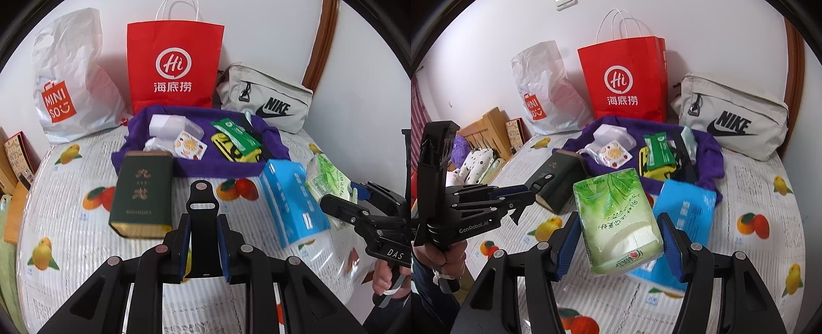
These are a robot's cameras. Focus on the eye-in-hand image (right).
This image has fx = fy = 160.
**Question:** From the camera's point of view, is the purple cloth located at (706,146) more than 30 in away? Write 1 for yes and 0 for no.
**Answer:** 0

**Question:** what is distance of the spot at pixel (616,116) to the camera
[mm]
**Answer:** Approx. 465 mm.

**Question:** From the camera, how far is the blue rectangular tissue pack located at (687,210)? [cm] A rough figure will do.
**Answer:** Approx. 20 cm.

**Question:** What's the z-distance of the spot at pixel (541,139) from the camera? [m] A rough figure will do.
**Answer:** Approx. 0.53 m.

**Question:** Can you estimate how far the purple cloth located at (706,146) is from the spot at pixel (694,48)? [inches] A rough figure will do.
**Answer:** Approx. 13 in.

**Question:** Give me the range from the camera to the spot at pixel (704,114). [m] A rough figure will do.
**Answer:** Approx. 0.34 m.

